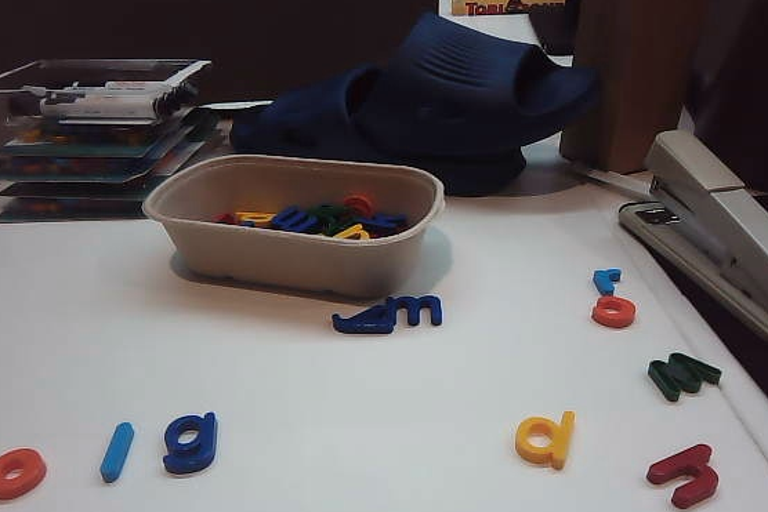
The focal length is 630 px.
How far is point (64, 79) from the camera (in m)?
0.569
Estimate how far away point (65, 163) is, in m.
0.504
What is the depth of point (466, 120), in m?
0.467
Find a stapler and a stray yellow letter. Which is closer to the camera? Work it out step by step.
Stapler: pixel (734, 233), depth ≈ 35.3 cm
Stray yellow letter: pixel (546, 439), depth ≈ 28.5 cm
Comparison: 28.5 < 35.3
Closer: stray yellow letter
